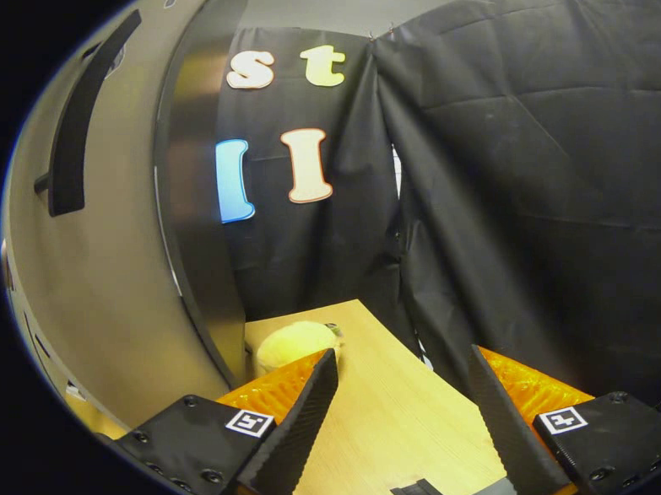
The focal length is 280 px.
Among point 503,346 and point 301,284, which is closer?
point 503,346

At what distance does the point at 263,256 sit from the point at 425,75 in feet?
3.029

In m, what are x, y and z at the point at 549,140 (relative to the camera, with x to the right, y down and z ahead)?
(0.481, -0.288, 0.421)

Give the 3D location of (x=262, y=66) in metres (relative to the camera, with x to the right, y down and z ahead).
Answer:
(-0.334, -0.789, 0.822)

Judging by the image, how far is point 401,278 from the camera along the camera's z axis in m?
1.093

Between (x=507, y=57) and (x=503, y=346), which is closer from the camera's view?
(x=507, y=57)

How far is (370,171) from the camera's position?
101.5cm

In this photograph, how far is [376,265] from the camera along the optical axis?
1090mm

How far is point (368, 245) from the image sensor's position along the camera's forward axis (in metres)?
1.066

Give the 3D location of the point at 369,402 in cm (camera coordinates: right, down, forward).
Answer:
(5.0, 31.9, 41.4)

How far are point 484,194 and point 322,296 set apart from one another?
736 millimetres

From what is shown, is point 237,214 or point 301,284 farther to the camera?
point 301,284

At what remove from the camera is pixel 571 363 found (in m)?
0.443

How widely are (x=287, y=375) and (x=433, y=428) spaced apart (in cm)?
35.8

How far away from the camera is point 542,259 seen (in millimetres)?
519

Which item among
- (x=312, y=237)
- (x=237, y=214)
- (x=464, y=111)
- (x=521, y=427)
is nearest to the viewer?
(x=521, y=427)

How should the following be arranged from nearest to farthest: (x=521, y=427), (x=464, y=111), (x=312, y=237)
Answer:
(x=521, y=427)
(x=464, y=111)
(x=312, y=237)

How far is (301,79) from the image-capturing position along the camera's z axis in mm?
902

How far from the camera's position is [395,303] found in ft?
3.687

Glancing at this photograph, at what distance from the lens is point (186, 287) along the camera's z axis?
30.0cm

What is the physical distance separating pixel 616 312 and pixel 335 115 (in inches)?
46.57

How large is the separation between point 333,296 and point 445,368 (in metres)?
0.560

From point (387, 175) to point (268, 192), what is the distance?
468mm
